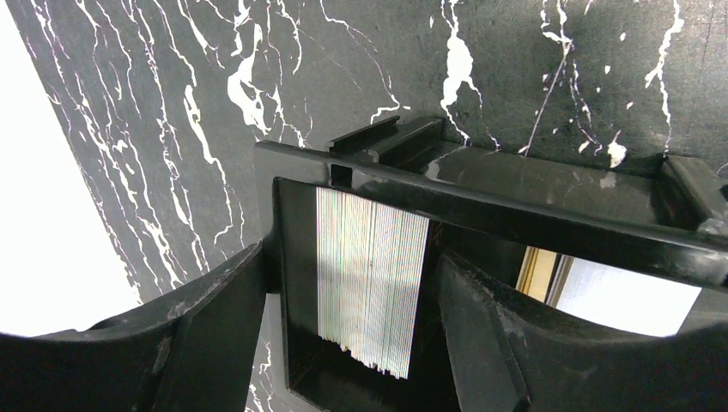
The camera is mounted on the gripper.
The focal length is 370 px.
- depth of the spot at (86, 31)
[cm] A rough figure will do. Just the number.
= 28
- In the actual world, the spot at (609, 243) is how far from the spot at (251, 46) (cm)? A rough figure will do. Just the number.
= 19
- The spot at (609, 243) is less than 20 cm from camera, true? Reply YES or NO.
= YES
